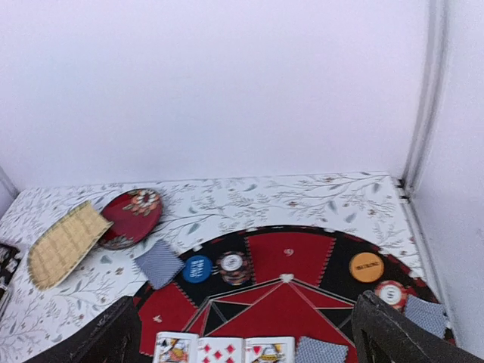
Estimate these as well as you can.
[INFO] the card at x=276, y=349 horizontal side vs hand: right
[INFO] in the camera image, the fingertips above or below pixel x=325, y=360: above
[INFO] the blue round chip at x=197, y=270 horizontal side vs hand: left
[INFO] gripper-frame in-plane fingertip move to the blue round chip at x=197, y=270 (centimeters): 7 left, 20 down
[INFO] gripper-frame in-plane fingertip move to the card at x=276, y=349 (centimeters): 4 right, 21 down
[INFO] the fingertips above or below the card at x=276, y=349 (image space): above
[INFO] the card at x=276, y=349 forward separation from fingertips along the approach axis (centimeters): 9
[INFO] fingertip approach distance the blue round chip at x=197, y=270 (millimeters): 216
